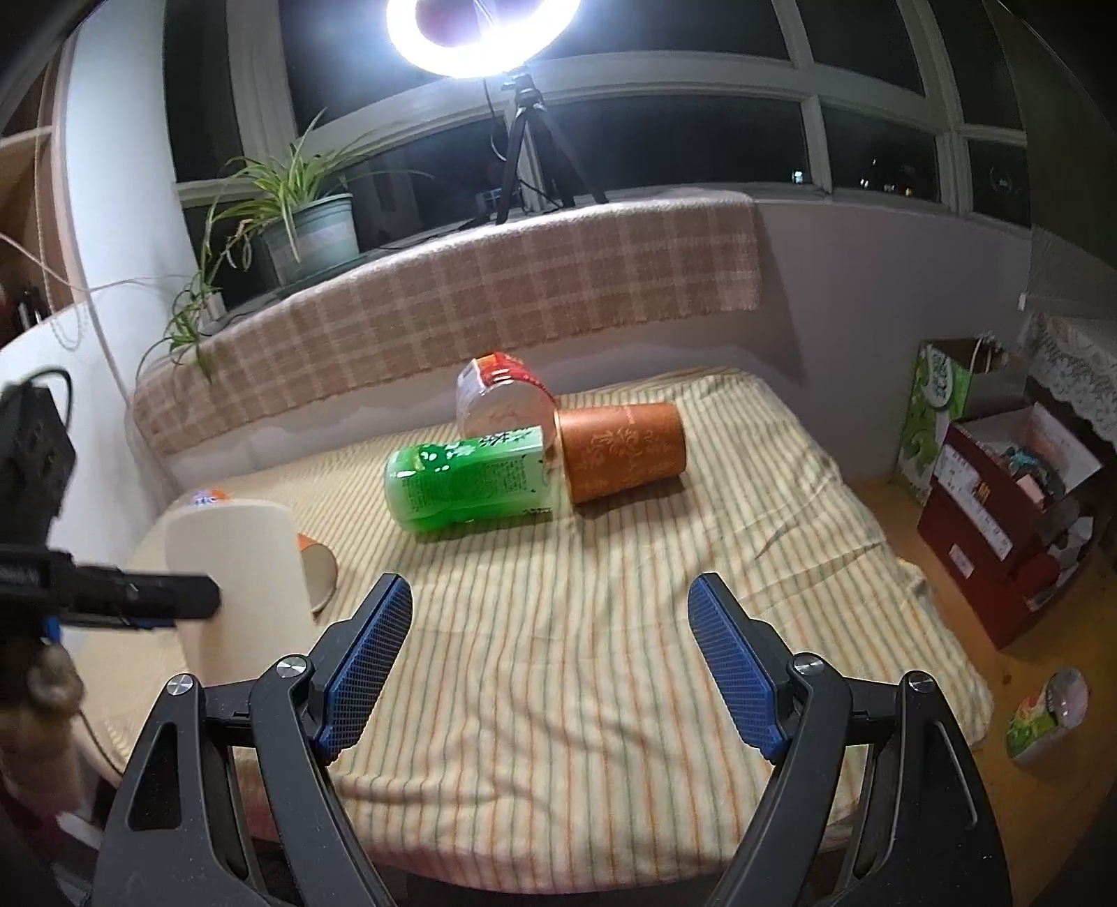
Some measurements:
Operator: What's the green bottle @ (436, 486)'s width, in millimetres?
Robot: 55 mm
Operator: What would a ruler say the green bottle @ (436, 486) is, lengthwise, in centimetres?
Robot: 11.2 cm
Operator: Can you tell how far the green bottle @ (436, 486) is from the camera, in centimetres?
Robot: 28.1 cm
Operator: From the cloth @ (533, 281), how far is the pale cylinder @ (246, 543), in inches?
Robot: 13.8 in
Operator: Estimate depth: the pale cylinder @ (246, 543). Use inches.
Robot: 5.5 in
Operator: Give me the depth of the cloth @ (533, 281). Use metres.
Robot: 0.399 m
